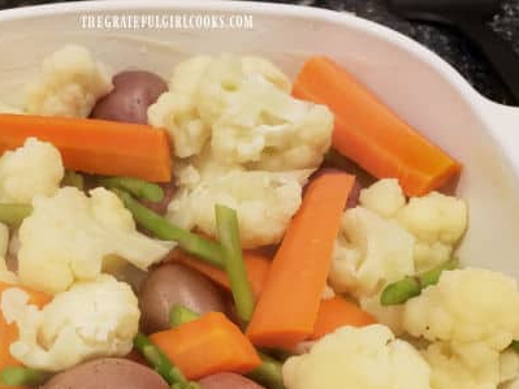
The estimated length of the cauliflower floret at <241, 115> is 6.3 cm.
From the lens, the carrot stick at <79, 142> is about 46.4 cm away.
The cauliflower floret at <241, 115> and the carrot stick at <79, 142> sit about 6.2 cm from each other.
